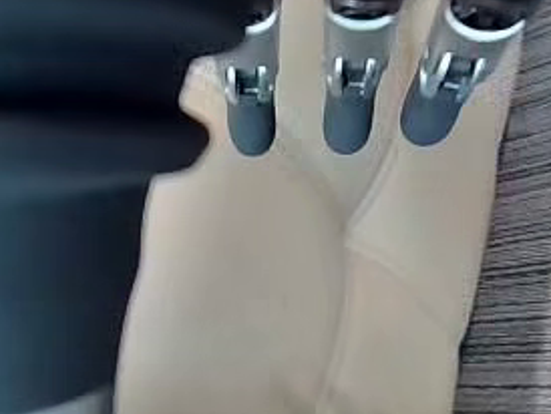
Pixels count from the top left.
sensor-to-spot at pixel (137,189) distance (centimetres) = 6.9
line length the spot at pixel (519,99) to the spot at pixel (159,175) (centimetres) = 74.3
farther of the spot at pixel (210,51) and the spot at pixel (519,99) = spot at pixel (519,99)
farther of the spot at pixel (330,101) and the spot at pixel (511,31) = spot at pixel (330,101)
